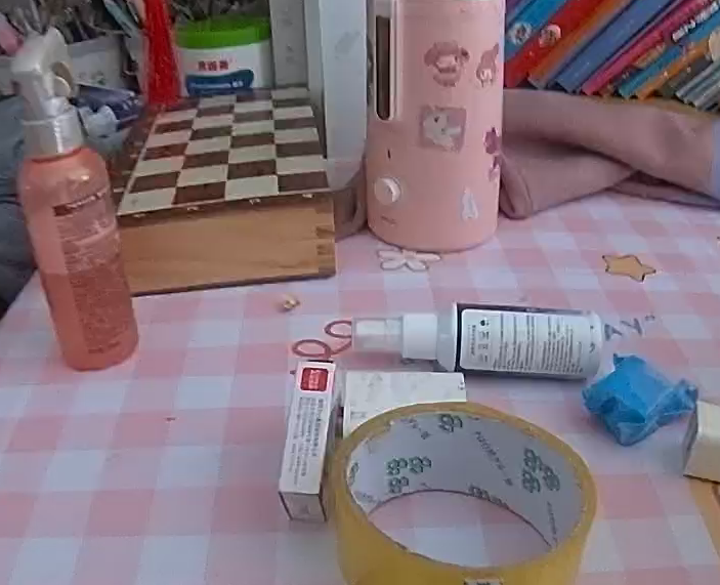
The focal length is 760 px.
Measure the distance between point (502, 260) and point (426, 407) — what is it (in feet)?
0.703

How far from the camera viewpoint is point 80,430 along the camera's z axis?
1.112 feet

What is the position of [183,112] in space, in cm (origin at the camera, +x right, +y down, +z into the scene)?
(-14.4, -15.6, 62.4)

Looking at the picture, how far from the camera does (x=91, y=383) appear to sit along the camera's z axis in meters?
0.371

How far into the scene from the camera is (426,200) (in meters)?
0.470

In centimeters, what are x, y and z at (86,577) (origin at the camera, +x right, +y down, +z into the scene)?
(-10.4, 10.5, 26.2)

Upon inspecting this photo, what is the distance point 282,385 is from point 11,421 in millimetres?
136

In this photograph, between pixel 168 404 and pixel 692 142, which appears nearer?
pixel 168 404

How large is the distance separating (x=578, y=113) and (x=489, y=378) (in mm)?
300

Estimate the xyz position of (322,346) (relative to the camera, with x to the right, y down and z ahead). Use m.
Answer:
(-0.019, 0.028, 0.394)

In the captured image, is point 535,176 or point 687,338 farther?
point 535,176

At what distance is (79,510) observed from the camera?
0.960 feet

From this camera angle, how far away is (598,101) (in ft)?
1.935

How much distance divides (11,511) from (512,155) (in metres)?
0.418

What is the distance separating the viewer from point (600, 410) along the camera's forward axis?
0.330 meters

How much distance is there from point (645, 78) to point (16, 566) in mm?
668

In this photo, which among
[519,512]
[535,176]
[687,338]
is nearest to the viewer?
[519,512]

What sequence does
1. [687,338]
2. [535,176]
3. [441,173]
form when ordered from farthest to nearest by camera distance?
[535,176] > [441,173] > [687,338]

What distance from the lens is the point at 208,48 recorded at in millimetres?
667

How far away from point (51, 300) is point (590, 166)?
1.304 ft

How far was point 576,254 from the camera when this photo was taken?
490 mm

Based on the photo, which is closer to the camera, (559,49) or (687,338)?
(687,338)

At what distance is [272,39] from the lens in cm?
66.9
